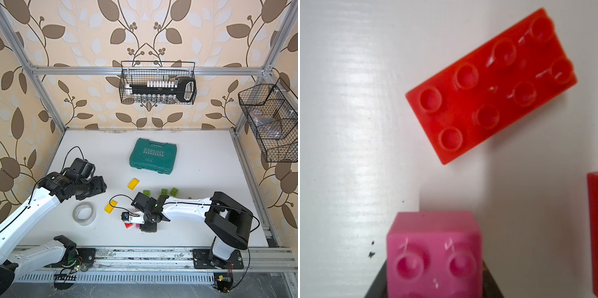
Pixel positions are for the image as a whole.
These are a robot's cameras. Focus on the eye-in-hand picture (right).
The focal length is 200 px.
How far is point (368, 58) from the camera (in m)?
0.093
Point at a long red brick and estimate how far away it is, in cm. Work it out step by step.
Pixel: (491, 86)
Edge pixels: (423, 130), (560, 45)
Size in the image = √((560 − 423)² + (130 − 45)²) = 161 px
Real size ≈ 6.2 cm
Distance = focal length × real size / size in the image = 200 × 6.2 / 161 = 7.7 cm
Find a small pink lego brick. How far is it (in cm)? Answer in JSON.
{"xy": [433, 258], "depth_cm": 6.7}
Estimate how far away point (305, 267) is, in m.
0.103
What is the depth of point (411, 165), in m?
0.099
